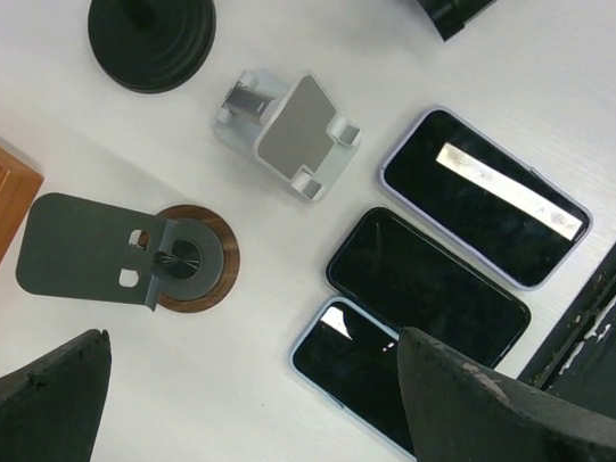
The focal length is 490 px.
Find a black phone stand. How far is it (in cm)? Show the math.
Pixel: (152, 34)
Opposite edges: (91, 46), (211, 46)
Apparent size = 211 - 91 = 120 px
True size ≈ 10.5 cm
Distance from the camera = focal length * true size / apparent size = 490 * 10.5 / 120 = 42.9 cm
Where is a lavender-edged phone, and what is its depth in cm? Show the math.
Pixel: (483, 198)
Opposite edges: (404, 138), (564, 258)
Apparent size = sqrt((564 - 404)^2 + (258 - 138)^2) = 200 px
True size ≈ 14.8 cm
Distance from the camera = focal length * true size / apparent size = 490 * 14.8 / 200 = 36.3 cm
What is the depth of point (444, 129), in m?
0.37
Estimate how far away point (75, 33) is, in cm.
43.7
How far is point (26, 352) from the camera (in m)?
0.47
